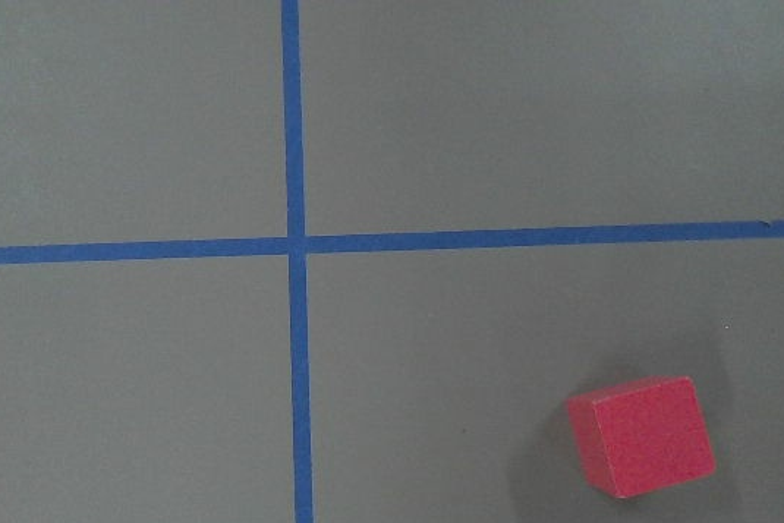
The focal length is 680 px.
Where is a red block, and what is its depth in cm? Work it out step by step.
Location: (639, 437)
Opposite edges: (578, 452), (704, 420)
Apparent span = √((704 − 578)² + (452 − 420)²) = 130 px
Real span ≈ 6.7 cm
Distance from the camera = focal length × real span ÷ apparent span = 680 × 6.7 ÷ 130 = 35.0 cm
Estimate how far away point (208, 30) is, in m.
0.40
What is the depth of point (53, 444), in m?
0.39
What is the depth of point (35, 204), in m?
0.39
